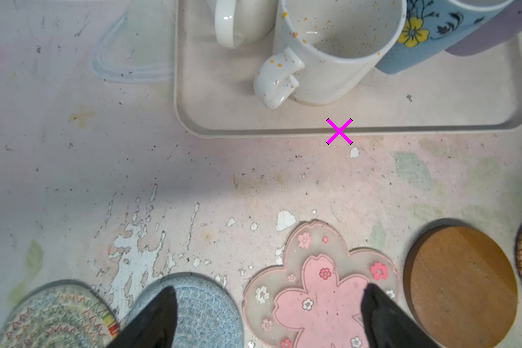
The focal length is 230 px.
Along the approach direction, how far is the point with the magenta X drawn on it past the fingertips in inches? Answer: approx. 6.7 inches
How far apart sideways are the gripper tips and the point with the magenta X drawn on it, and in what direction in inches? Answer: 3.1 inches right
